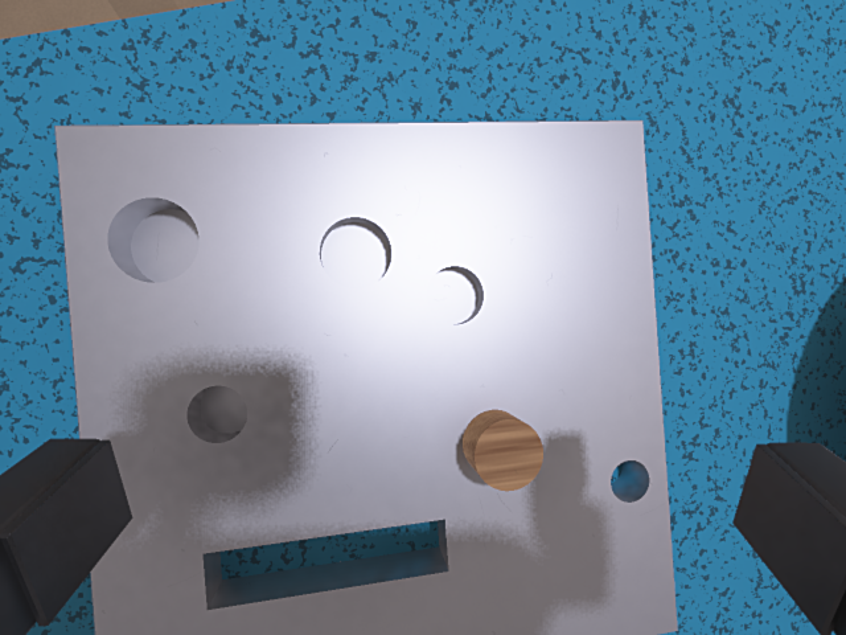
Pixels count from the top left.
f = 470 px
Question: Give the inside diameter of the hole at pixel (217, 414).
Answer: around 1.6 centimetres

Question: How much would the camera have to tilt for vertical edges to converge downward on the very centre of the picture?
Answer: around 9 degrees

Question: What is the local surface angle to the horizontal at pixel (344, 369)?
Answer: around 0 degrees

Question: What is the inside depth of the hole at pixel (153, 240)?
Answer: around 1.3 centimetres

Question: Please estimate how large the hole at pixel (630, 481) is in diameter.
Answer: around 1.3 centimetres

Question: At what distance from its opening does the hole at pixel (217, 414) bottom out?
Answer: around 1.1 centimetres

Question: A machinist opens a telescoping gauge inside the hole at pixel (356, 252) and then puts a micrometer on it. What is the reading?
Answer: around 2.1 centimetres

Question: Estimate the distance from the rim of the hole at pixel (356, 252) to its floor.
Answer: around 0.7 centimetres

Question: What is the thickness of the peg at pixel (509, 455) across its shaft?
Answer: around 1.9 centimetres

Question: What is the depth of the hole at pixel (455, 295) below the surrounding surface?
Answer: around 0.6 centimetres

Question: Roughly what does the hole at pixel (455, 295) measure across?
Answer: around 1.7 centimetres

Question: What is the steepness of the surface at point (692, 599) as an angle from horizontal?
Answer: around 0 degrees

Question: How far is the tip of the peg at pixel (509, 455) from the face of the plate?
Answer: around 1.4 centimetres

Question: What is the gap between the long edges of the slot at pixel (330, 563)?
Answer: around 1.5 centimetres

